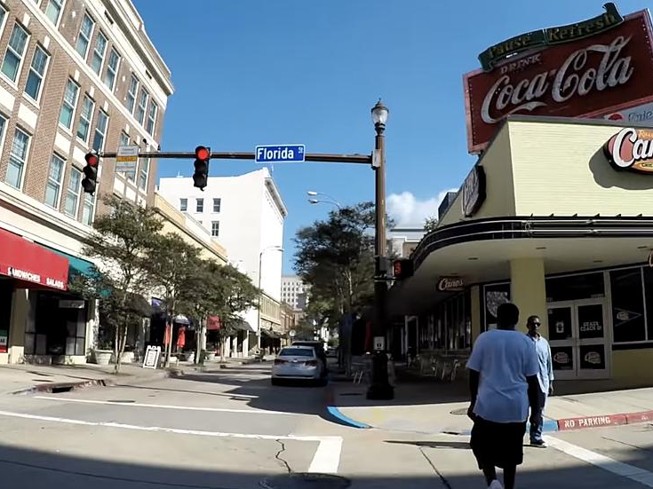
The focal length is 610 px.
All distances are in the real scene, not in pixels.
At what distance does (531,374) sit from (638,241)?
8.93 m

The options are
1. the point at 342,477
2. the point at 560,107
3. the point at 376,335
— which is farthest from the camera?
the point at 560,107

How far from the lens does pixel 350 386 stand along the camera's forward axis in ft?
69.9

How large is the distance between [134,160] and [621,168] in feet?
37.9

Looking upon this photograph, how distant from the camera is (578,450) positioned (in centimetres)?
807

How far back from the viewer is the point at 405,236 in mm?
54241

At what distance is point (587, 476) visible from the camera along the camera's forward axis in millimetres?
6590

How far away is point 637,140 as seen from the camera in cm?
1339

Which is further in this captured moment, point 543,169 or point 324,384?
point 324,384

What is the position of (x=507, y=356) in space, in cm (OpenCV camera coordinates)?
(151, 93, 503)

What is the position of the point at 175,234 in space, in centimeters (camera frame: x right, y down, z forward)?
(-671, -44, 2791)

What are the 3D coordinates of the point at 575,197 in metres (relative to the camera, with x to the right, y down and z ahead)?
(5.48, -1.04, 13.19)

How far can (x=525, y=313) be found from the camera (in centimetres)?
1351

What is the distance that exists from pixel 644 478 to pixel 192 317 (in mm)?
32247

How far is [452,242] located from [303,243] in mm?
22558

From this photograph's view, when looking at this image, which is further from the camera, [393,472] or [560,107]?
[560,107]

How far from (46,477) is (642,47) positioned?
2007cm

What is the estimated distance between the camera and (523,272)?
1399 cm

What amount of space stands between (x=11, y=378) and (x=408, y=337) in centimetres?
3243

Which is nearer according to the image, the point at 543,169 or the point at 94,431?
the point at 94,431

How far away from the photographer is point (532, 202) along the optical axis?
42.6 ft

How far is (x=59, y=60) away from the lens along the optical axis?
26.5 m

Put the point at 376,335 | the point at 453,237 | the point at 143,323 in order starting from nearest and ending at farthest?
the point at 453,237 → the point at 376,335 → the point at 143,323
